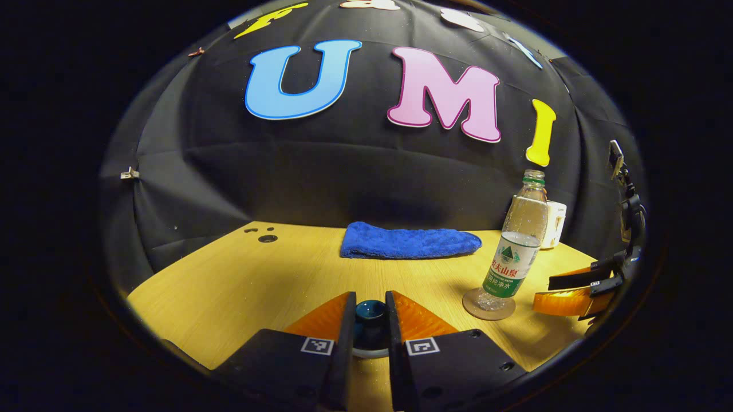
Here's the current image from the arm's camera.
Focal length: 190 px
The photo places the folded blue towel at (408, 240) at a depth of 44.2 centimetres.
The 3D distance between the teacup lid at (369, 320) and the folded blue towel at (408, 240) comes to 35.0 centimetres.
Between the coaster at (487, 315) and the teacup lid at (369, 320), the object deeper in the scene is the coaster.
